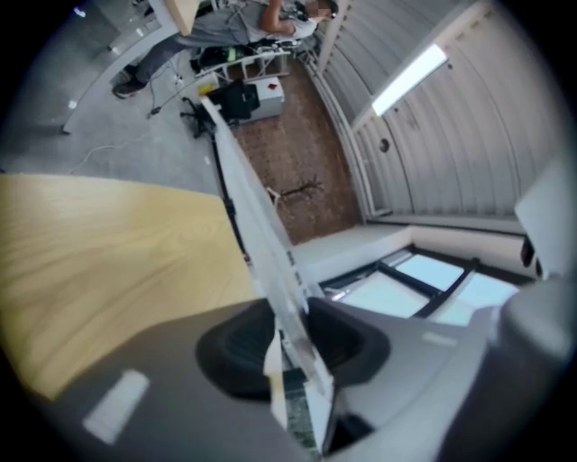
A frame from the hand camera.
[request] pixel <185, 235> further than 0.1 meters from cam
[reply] yes
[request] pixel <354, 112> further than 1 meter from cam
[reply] yes
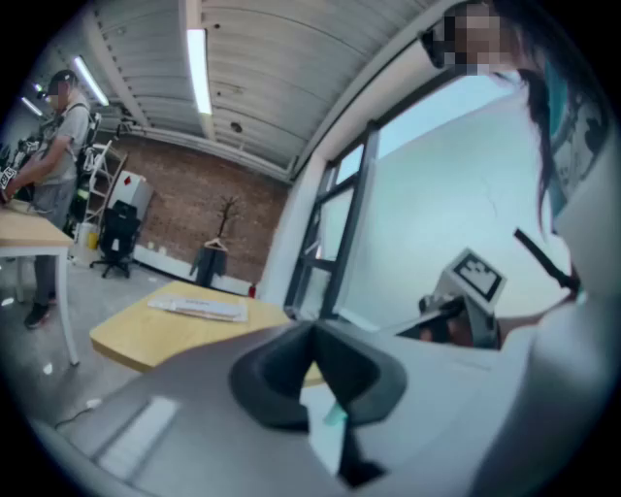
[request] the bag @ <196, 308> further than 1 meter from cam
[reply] no
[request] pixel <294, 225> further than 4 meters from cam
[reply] no
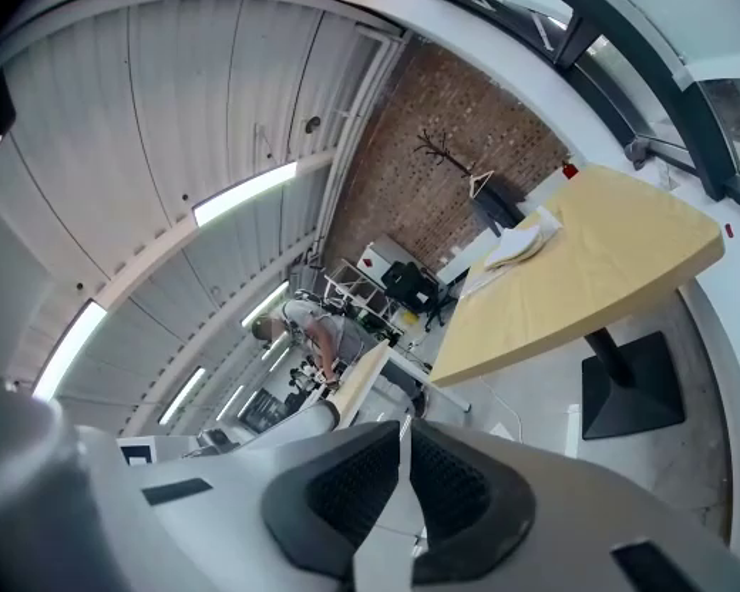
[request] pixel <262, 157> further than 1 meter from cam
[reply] yes
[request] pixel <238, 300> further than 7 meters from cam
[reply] no
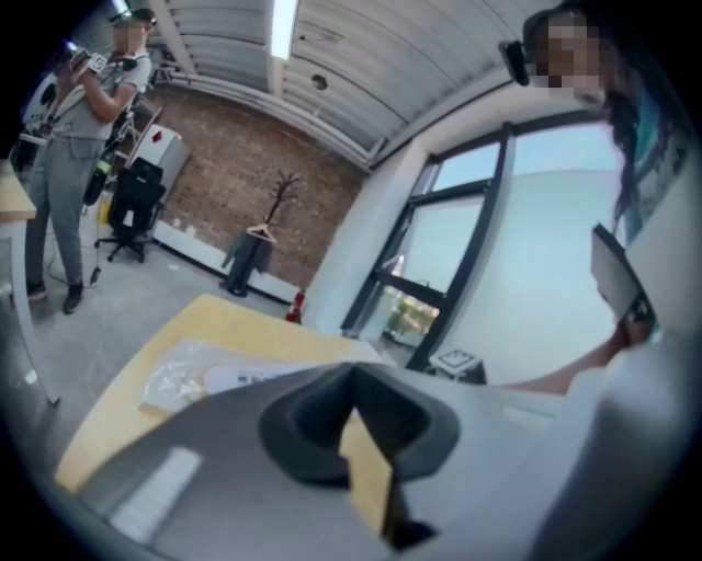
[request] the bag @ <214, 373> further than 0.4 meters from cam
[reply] no
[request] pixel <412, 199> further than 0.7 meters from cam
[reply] yes
